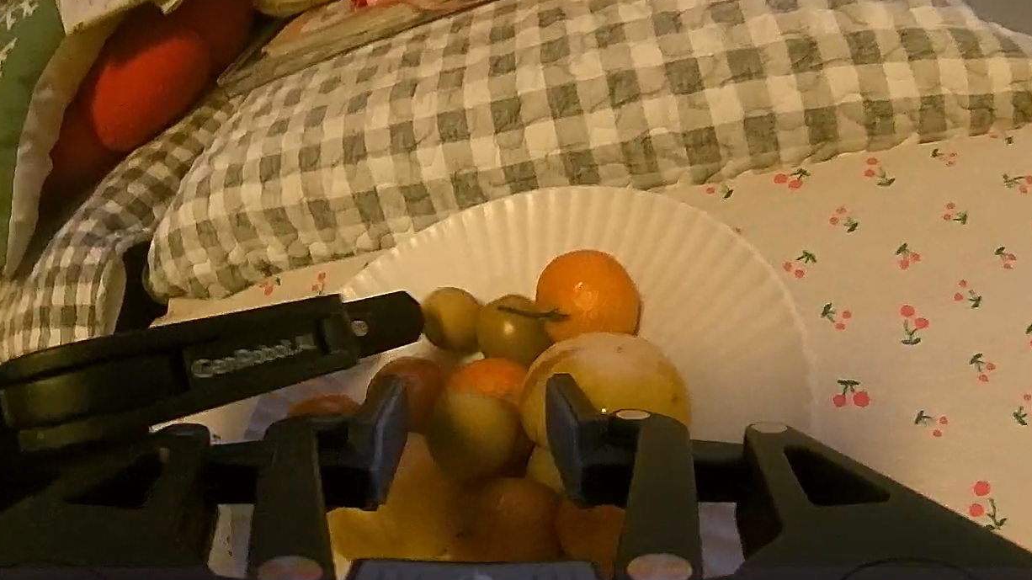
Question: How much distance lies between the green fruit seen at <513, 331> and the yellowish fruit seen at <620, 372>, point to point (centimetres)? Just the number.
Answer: 5.9

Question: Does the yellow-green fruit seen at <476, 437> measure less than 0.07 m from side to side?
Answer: yes

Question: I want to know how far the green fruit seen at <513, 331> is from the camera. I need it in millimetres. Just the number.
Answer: 223

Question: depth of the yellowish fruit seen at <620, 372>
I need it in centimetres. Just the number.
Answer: 17.1

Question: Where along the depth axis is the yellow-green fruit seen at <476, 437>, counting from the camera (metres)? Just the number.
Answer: 0.178

